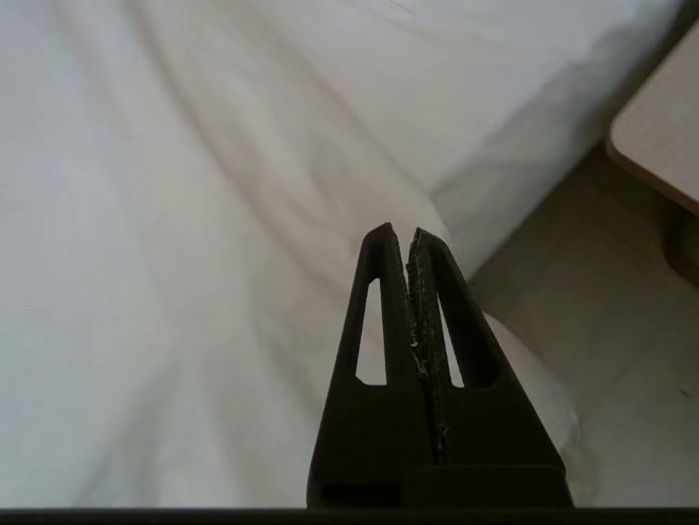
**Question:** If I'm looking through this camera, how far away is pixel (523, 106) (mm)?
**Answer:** Maybe 306 millimetres.

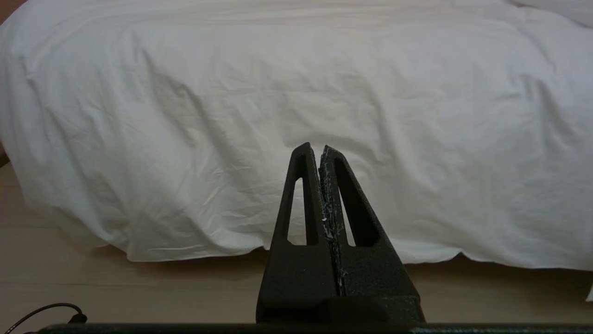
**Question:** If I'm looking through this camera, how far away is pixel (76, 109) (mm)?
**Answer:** Maybe 550 millimetres.

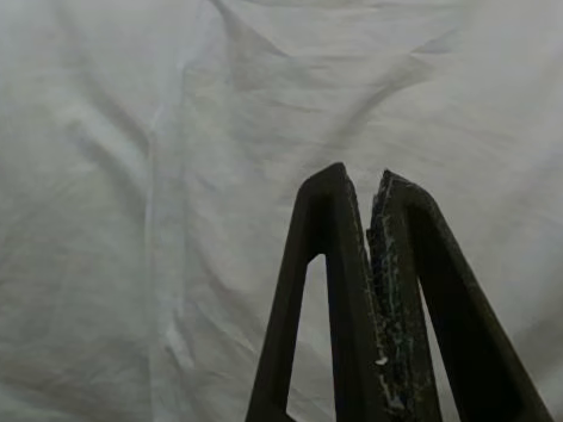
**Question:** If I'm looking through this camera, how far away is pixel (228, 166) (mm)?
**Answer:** Maybe 454 millimetres.

